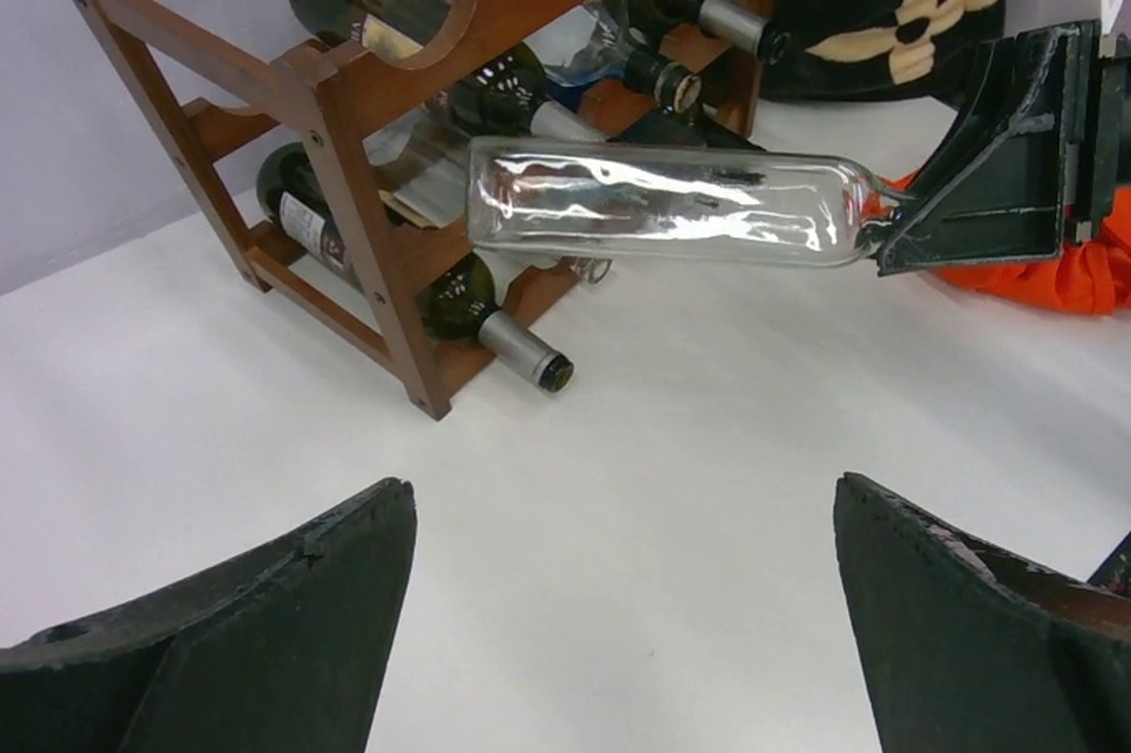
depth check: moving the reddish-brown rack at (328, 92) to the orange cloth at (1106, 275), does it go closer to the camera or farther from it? farther
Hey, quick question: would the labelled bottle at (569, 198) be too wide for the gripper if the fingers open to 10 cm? No.
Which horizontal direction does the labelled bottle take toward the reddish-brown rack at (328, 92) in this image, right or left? left
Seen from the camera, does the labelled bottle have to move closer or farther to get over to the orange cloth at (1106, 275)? farther
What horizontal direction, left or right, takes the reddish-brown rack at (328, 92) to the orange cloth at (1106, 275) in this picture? right
